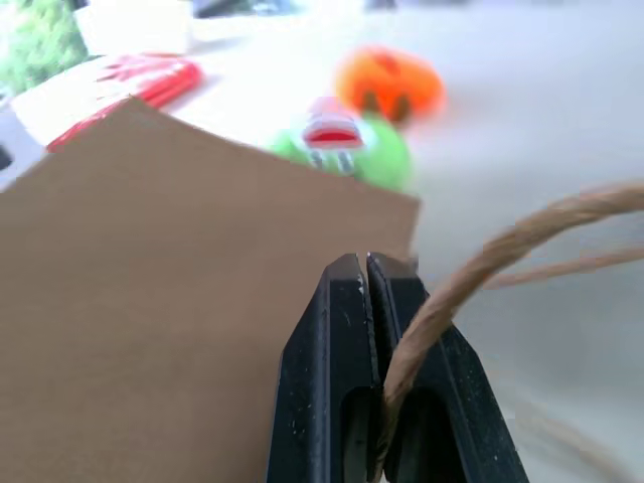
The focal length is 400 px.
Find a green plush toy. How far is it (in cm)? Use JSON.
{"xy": [340, 143], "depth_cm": 25.0}
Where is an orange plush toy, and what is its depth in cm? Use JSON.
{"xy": [383, 81], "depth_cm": 31.9}
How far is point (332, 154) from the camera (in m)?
0.245
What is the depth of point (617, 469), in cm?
14.1
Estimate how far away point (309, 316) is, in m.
0.071
